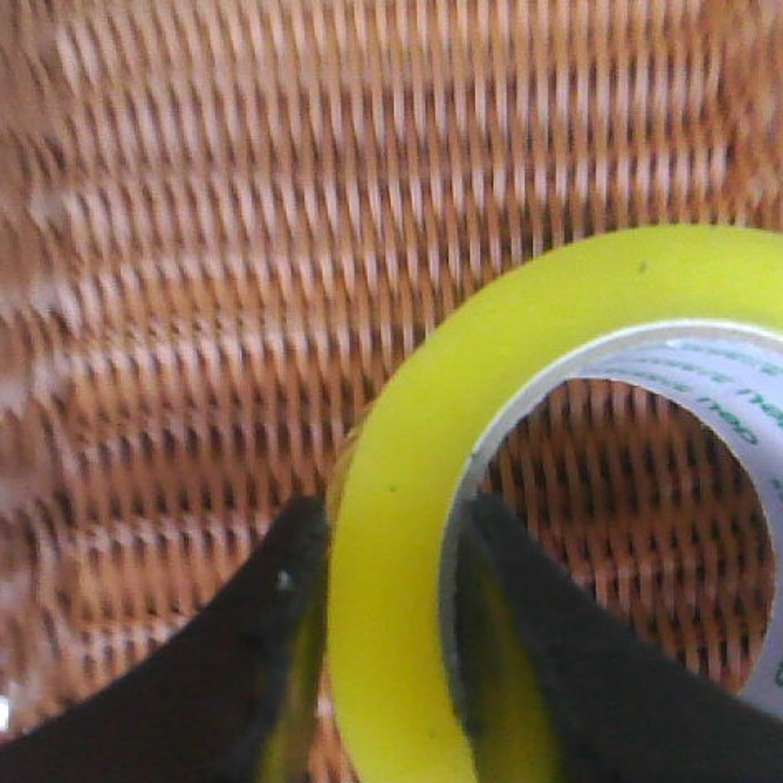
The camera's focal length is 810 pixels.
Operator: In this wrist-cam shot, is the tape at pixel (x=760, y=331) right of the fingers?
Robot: Yes
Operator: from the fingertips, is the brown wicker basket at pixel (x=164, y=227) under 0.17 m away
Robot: Yes
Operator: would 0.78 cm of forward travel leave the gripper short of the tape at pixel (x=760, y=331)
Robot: Yes
